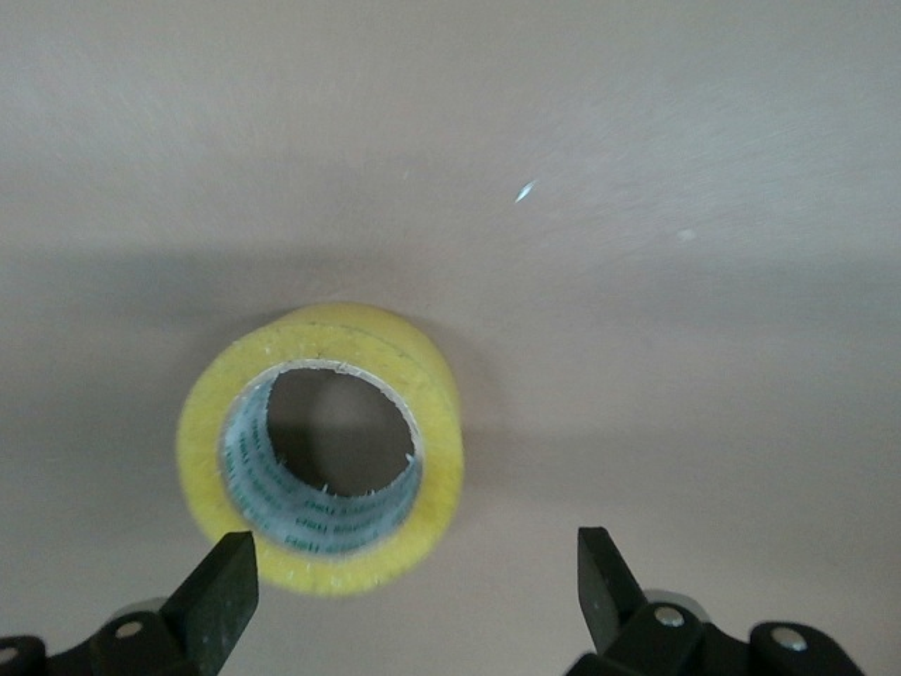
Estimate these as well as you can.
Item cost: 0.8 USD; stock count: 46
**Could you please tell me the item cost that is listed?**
0.8 USD

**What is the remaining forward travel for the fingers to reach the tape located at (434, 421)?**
The tape located at (434, 421) is 2.2 centimeters ahead.

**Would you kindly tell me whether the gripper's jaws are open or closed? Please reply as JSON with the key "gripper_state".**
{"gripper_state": "open"}

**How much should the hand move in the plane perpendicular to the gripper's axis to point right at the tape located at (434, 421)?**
Jog 0.4 centimeters right and 3.0 centimeters up.

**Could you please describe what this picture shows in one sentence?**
A roll of yellowish tape with a printed pale blue inner core rests on a plain greyish-beige surface, with two black gripper fingers visible at the bottom edge.

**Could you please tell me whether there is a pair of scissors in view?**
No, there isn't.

